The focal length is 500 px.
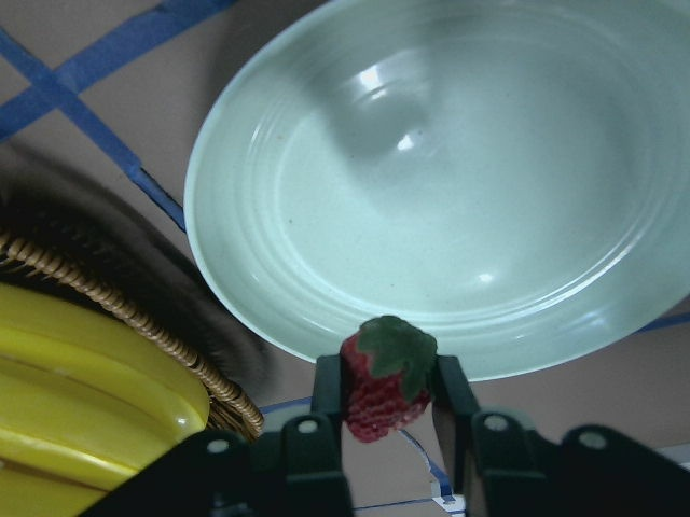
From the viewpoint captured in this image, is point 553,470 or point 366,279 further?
point 366,279

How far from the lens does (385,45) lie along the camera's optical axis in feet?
0.466

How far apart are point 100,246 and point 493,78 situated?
17.5 cm

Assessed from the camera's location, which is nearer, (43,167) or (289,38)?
(289,38)

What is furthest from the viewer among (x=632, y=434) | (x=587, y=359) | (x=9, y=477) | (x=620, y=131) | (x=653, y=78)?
(x=632, y=434)

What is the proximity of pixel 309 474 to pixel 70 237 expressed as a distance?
17.9 centimetres

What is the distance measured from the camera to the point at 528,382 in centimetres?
31.5

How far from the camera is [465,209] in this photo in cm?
19.7

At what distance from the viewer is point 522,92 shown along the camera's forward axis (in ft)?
0.522

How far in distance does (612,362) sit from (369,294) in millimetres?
164

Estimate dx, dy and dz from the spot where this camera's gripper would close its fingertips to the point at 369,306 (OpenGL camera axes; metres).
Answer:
(-0.004, 0.015, -0.080)

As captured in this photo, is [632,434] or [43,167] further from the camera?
[632,434]

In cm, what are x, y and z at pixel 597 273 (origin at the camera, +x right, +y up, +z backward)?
(10.5, -0.7, -21.7)

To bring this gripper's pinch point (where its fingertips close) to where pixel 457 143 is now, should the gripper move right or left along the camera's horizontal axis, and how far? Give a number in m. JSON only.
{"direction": "right", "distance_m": 0.025}

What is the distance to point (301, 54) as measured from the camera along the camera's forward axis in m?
0.137

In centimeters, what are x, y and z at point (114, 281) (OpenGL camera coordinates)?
(-11.3, -1.2, -23.9)

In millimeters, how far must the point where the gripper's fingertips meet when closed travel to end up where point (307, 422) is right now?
54

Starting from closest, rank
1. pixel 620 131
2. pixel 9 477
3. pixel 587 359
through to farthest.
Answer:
1. pixel 620 131
2. pixel 9 477
3. pixel 587 359

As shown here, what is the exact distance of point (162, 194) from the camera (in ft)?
0.651

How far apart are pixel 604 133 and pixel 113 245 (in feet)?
0.655

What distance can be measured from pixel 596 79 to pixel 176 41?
0.129 meters

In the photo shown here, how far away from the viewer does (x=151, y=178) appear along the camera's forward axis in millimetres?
193

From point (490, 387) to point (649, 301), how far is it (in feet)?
0.428

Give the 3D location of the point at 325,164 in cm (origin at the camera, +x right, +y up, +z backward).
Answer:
(-1.0, 3.3, -18.0)

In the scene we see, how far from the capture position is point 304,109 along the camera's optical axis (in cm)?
16.0

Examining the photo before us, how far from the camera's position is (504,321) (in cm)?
24.3

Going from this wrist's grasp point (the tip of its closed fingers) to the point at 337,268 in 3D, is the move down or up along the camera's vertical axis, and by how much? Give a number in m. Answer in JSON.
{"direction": "up", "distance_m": 0.034}
